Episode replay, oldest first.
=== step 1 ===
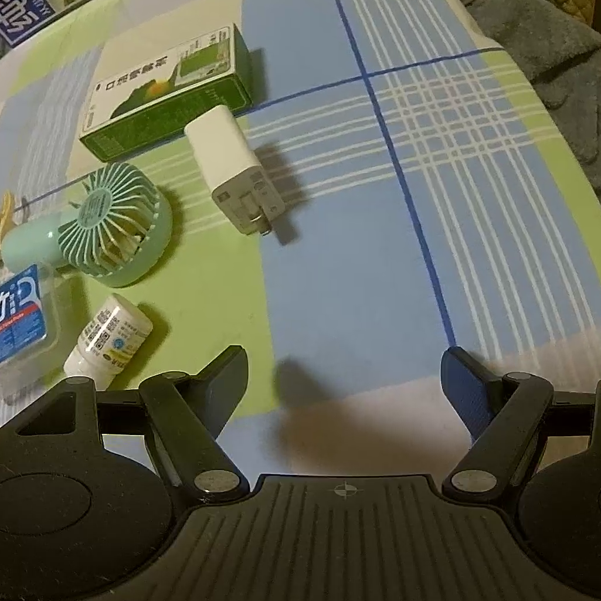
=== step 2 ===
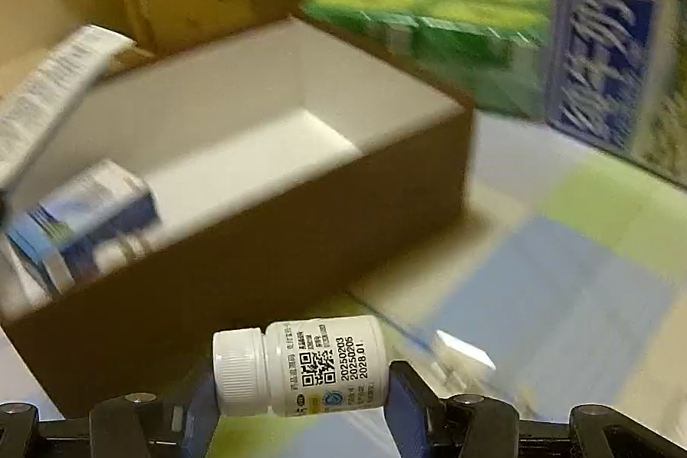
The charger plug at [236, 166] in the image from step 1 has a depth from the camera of 0.19 m.
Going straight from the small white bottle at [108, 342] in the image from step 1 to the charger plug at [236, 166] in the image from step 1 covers 0.10 m.
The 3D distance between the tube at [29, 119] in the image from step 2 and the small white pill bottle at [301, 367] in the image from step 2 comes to 0.14 m.
